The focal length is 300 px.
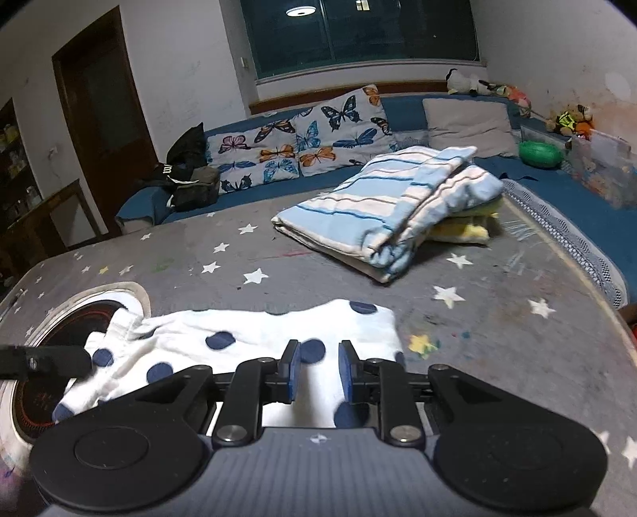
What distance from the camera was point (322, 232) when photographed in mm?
308

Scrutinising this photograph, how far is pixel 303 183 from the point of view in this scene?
4.844 feet

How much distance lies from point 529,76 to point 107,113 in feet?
11.068

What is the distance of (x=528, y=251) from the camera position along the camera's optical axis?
10.14 inches

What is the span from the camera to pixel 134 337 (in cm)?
19.2

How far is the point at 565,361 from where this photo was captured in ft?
0.502

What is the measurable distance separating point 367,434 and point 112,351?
211 mm

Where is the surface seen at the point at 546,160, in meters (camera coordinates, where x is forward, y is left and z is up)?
(1.119, -1.199, 0.601)

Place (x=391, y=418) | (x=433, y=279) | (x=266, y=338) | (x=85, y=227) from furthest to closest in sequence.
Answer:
(x=85, y=227), (x=433, y=279), (x=266, y=338), (x=391, y=418)

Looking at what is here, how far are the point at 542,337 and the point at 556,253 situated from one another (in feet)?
0.440

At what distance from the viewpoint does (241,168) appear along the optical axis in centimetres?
161.8

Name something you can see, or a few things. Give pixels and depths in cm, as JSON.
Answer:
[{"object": "grey star-print cover", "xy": [498, 318], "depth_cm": 20.3}]

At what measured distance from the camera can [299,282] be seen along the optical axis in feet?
0.944

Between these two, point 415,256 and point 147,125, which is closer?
point 415,256

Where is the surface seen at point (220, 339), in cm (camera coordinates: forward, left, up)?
(19.1, 6.6, -4.3)

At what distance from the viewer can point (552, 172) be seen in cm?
111.7

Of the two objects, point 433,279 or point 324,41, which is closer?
point 433,279

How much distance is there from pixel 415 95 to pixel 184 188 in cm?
150.8
